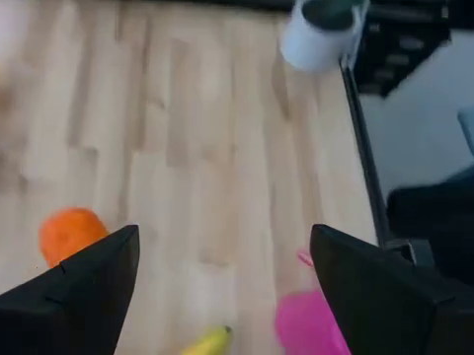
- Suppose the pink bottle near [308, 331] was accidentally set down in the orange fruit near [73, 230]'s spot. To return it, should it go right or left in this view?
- right
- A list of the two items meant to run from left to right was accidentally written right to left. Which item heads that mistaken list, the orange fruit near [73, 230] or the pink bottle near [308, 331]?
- the pink bottle
